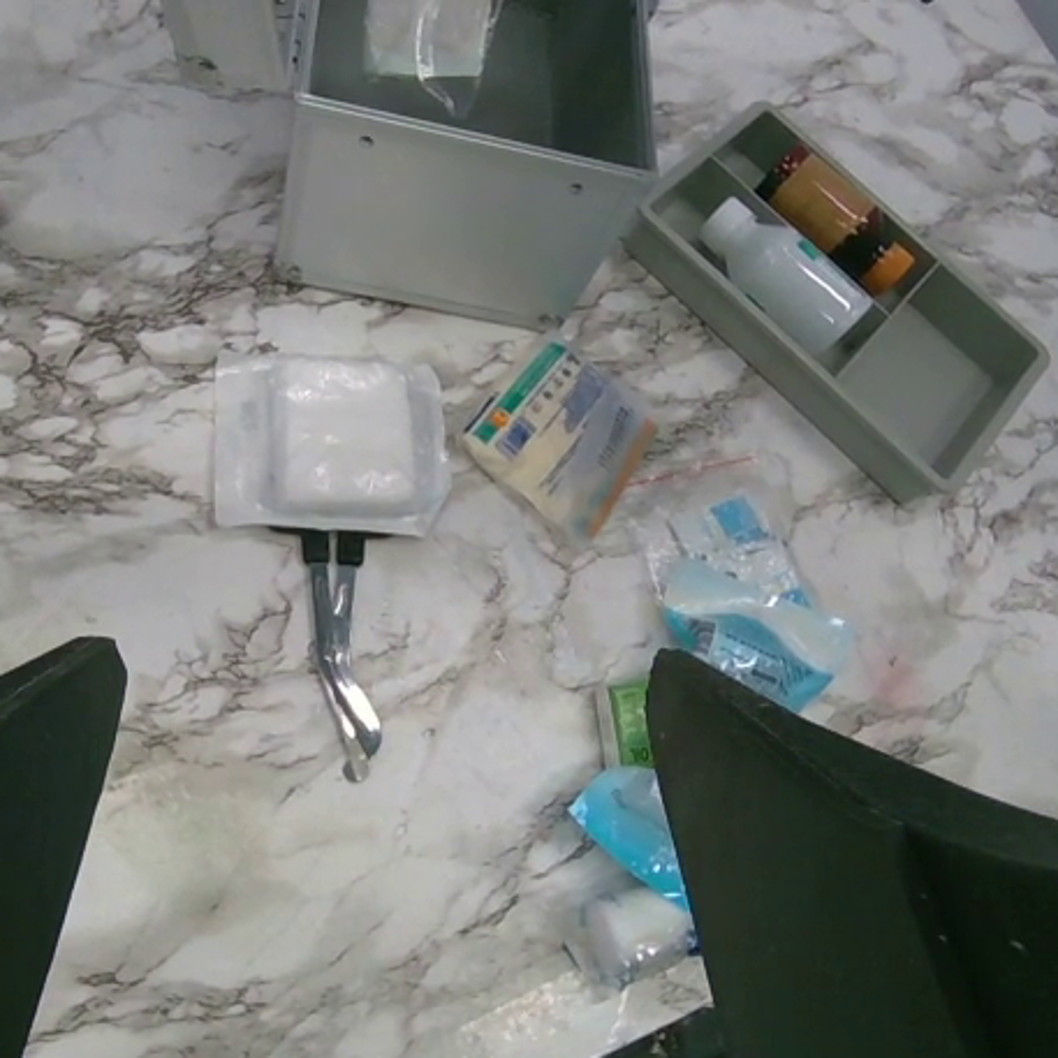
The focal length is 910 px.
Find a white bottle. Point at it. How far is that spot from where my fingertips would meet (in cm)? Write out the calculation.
Where the fingertips would meet: pixel (374, 671), depth ≈ 14.9 cm
White bottle: pixel (774, 262), depth ≈ 50.1 cm
Forward = object depth − fingertip depth = 50.1 − 14.9 = 35.2 cm
Right of the fingertips ≈ 20.7 cm
Down from the fingertips ≈ -18.2 cm
Total distance = √(forward² + right² + down²) = √(35.2² + 20.7² + (-18.2)²) = 44.7 cm
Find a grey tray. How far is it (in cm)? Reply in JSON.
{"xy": [920, 390], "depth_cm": 54.5}
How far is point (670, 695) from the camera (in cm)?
13.4
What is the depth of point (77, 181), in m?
0.463
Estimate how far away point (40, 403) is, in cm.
41.8
